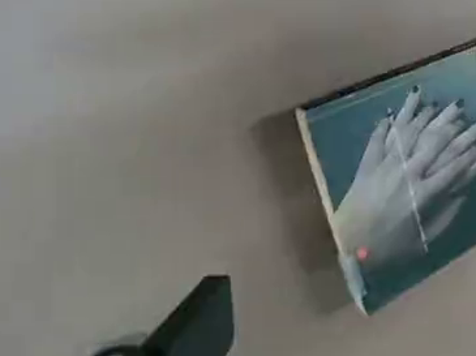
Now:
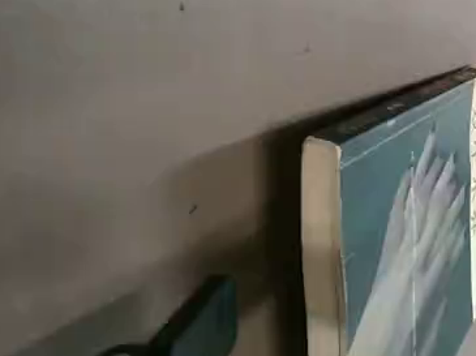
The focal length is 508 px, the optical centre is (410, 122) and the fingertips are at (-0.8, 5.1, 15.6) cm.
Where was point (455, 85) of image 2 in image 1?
[448, 55]
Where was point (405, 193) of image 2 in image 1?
[385, 131]
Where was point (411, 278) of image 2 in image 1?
[404, 181]
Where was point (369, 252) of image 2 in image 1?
[348, 166]
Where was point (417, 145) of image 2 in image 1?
[396, 102]
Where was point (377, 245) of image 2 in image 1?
[354, 162]
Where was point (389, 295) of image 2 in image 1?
[374, 188]
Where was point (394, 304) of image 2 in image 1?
[383, 194]
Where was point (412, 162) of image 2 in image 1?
[391, 112]
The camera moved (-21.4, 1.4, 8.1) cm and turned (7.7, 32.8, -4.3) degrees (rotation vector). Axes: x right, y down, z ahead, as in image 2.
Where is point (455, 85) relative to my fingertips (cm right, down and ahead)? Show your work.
Match in image 1: (448, 55)
Lens distortion: small
Corrected for the turn = (448, 55) rotated by (-7.7, -32.8, 4.3) degrees = (138, 113)
Disparity in x = 138 - 455 = -317 px
Pixels from centre = 138 - 410 = -272 px
Depth = (focal length * move right - pixels from centre * move ahead) / disparity = (508 * (-21.4) - (-272) * 8.1) / (-317) = (-10871.2 - (-2203.2)) / (-317) = -8668 / (-317) = 27.3 cm
Right of the camera = (x - centre x) * depth / focal length = (455 - 410) * 27.3 / 508 = 2.4 cm
Down from the camera = (y - centre y) * depth / focal length = (85 - 122) * 27.3 / 508 = -2.0 cm
From the fingertips = (right, down, depth) - fingertips = (2.4, -2.0, 27.3) - (-0.8, 5.1, 15.6) = (3.2, -7.1, 11.7) cm
Between the fingers? no
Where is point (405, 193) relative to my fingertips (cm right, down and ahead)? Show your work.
Match in image 1: (385, 131)
Lens distortion: small
Corrected for the turn = (385, 131) rotated by (-7.7, -32.8, 4.3) degrees = (39, 197)
Disparity in x = 39 - 405 = -366 px
Pixels from centre = 39 - 410 = -371 px
Depth = (focal length * move right - pixels from centre * move ahead) / disparity = (508 * (-21.4) - (-371) * 8.1) / (-366) = (-10871.2 - (-3005.1)) / (-366) = -7866.1 / (-366) = 21.5 cm
Right of the camera = (x - centre x) * depth / focal length = (405 - 410) * 21.5 / 508 = -0.2 cm
Down from the camera = (y - centre y) * depth / focal length = (193 - 122) * 21.5 / 508 = 3.0 cm
From the fingertips = (right, down, depth) - fingertips = (-0.2, 3.0, 21.5) - (-0.8, 5.1, 15.6) = (0.6, -2.1, 5.9) cm
Between the fingers? no
